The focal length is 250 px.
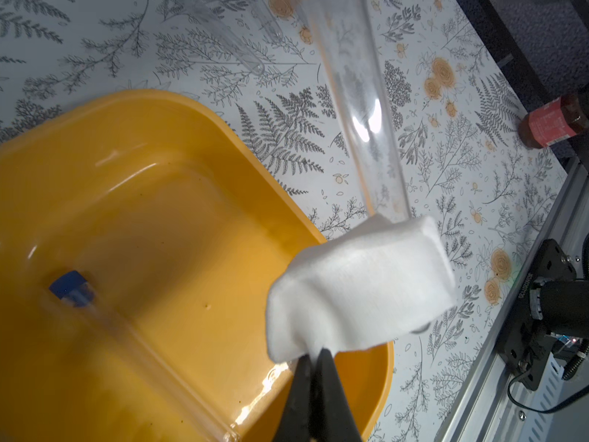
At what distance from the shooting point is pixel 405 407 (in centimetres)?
23.3

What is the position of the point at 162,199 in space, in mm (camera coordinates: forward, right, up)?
(202, -102, 16)

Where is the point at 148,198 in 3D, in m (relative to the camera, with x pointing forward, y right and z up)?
(0.199, -0.111, 0.016)

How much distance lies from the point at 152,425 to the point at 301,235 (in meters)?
0.15

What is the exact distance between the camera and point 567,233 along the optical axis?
37.2 cm

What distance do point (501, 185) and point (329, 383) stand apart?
40.8cm

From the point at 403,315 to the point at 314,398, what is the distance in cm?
3.7

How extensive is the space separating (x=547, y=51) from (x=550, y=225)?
0.904 ft

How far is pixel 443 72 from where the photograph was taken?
0.35 m

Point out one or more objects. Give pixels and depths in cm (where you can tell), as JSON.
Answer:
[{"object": "red-brown bottle", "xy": [563, 118], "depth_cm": 32.3}, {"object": "folded white cloth", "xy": [360, 290], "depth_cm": 8.5}, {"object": "clear test tube", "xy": [360, 115]}, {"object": "yellow tray", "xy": [169, 96]}]

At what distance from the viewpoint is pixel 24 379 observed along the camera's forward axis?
133 mm

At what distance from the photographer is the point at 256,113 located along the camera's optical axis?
0.801 feet

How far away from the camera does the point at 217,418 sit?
18.5 centimetres

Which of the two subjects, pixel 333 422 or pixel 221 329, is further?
pixel 221 329

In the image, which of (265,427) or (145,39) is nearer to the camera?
(265,427)

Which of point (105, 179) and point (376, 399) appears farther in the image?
point (105, 179)

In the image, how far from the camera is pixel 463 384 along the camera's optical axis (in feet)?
0.85

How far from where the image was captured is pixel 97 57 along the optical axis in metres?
0.21
